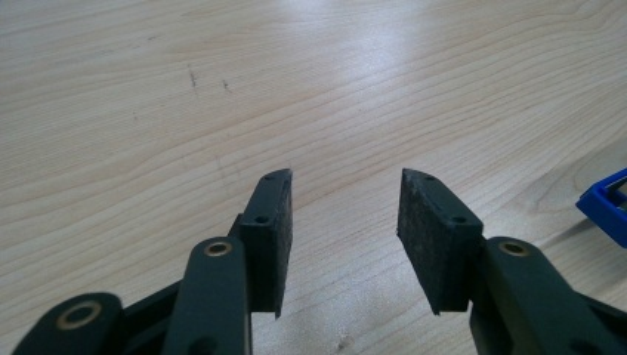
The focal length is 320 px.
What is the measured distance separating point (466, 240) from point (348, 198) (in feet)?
0.318

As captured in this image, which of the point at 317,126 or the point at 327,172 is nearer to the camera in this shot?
the point at 327,172

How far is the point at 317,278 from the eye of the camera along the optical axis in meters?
0.144

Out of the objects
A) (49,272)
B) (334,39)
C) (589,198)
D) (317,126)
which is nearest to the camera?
(589,198)

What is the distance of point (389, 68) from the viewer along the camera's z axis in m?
0.231

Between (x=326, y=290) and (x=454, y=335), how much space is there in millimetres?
55

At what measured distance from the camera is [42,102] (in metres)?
0.225

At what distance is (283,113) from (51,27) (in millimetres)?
247

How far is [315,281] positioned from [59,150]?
179 mm

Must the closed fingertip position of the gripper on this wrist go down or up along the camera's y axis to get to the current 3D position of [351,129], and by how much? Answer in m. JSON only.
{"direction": "up", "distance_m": 0.037}

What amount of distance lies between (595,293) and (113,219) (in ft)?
0.747

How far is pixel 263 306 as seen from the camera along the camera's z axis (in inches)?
3.14

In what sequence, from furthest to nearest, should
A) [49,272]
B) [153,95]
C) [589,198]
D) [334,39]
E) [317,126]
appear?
[334,39]
[153,95]
[317,126]
[49,272]
[589,198]

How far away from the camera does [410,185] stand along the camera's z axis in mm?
96

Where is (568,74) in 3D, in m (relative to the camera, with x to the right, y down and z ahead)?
(0.175, -0.071, 0.219)

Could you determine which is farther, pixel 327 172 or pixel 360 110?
pixel 360 110

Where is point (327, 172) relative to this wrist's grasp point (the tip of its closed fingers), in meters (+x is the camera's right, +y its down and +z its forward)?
(-0.002, -0.010, 0.065)

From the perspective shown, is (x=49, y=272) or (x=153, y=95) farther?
(x=153, y=95)

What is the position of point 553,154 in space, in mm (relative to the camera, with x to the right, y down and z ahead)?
(135, -13, 179)

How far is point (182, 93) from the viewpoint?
224 mm

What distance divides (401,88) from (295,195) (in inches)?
4.32

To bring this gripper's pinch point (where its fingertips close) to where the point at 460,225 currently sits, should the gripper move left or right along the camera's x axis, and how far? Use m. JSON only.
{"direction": "right", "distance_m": 0.023}

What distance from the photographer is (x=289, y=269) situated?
0.482 ft

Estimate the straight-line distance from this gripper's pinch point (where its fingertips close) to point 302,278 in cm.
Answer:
5.1

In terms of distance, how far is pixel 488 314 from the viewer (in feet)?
0.217

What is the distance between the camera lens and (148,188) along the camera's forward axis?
17.7 centimetres

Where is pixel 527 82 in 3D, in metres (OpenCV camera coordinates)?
(0.145, -0.065, 0.216)
